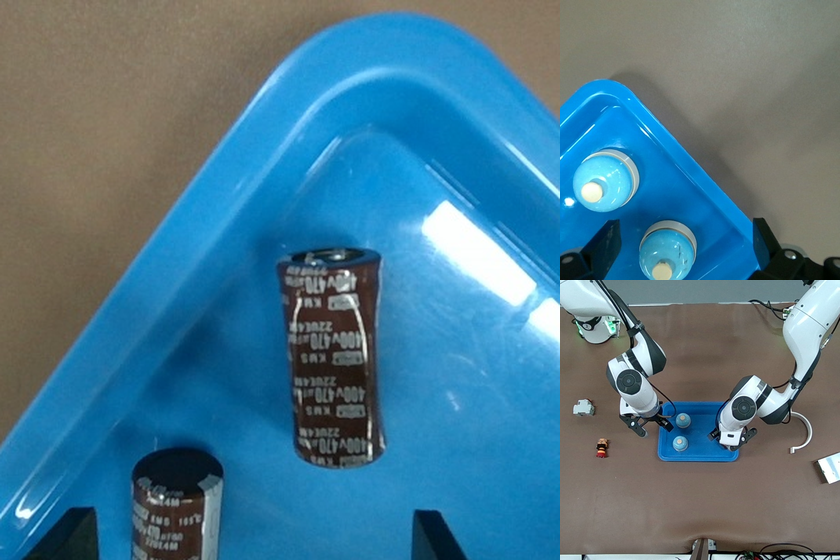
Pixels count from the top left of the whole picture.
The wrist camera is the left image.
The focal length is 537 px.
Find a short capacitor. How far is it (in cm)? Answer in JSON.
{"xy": [173, 526], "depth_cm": 16.6}
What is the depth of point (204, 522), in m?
0.169
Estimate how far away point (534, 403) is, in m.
0.184
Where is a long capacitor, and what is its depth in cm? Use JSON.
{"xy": [333, 356], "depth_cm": 14.9}
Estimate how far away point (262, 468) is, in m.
0.192
